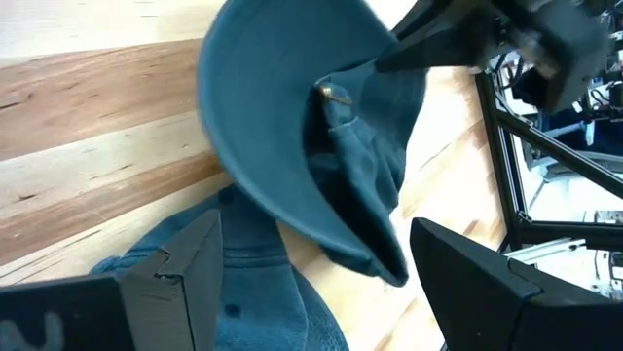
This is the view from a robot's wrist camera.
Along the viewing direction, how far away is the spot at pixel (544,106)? It's 20.0 cm away.
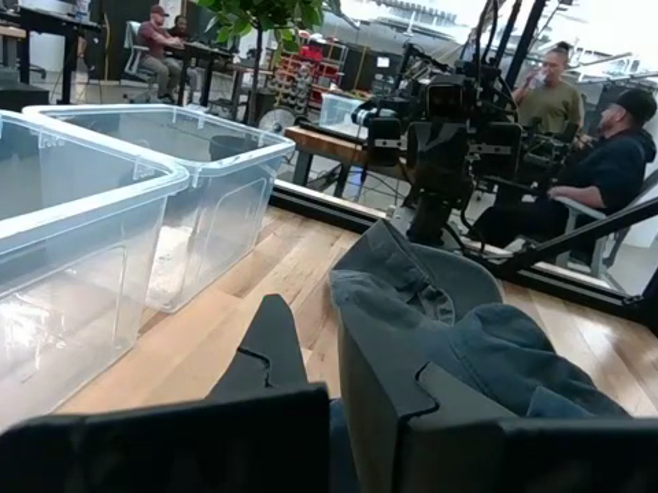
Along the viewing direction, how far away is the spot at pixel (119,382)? It's 31.7 cm away.
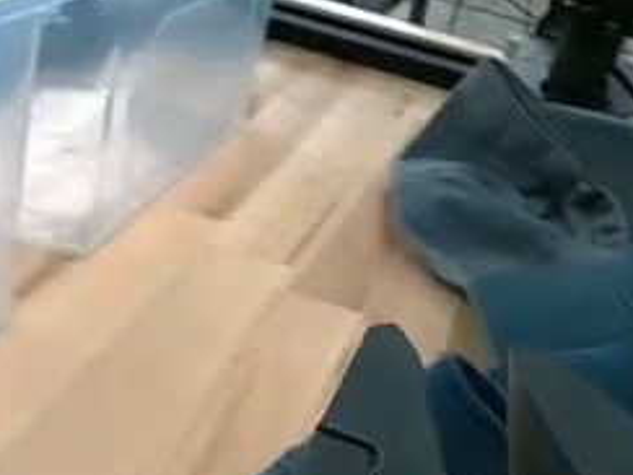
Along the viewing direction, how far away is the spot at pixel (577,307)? It's 38.6 cm away.
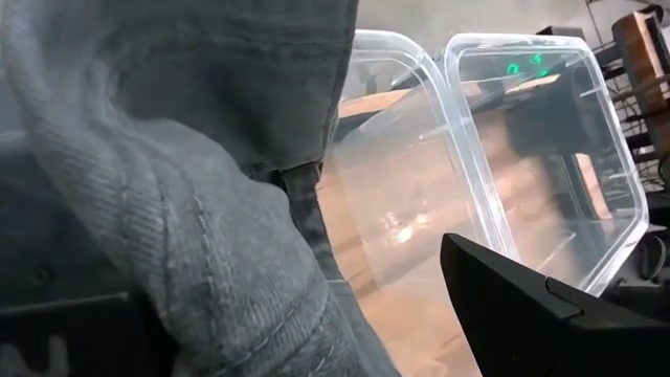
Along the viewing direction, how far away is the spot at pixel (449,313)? It's 36.7 cm away.
